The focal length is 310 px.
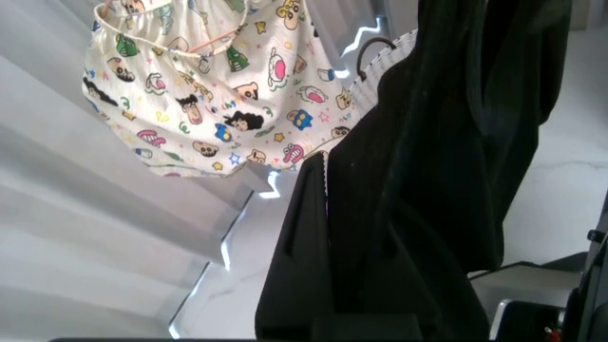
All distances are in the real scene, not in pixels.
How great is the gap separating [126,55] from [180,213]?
91.5 centimetres

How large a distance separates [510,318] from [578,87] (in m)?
0.915

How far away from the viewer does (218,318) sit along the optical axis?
1.286m

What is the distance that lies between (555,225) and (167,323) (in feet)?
4.951

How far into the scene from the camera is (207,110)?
56.4cm

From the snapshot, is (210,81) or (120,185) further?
(120,185)

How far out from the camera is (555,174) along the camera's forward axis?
0.960 metres

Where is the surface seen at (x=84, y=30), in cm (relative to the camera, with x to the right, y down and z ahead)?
(-62.6, -40.7, 86.1)

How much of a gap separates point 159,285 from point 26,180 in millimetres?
649

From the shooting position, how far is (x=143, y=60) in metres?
0.495

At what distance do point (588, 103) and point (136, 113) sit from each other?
136.0 centimetres

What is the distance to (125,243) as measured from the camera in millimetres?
1144

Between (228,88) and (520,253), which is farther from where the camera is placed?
(520,253)

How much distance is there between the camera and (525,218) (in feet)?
3.081

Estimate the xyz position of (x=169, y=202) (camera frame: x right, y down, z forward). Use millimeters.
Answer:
(-545, 120, 1247)

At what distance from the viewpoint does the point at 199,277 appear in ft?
4.717

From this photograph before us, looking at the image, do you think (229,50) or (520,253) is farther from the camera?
(520,253)

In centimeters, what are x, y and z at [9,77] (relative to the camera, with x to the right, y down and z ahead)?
(-75.3, -24.7, 77.4)

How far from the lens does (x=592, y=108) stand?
101.2 centimetres

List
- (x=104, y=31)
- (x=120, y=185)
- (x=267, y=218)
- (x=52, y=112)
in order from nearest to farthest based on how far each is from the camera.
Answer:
(x=104, y=31), (x=52, y=112), (x=120, y=185), (x=267, y=218)

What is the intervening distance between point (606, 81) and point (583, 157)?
1.064 ft

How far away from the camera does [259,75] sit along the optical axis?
0.524 meters

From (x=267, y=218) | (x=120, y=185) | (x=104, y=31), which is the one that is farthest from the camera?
(x=267, y=218)
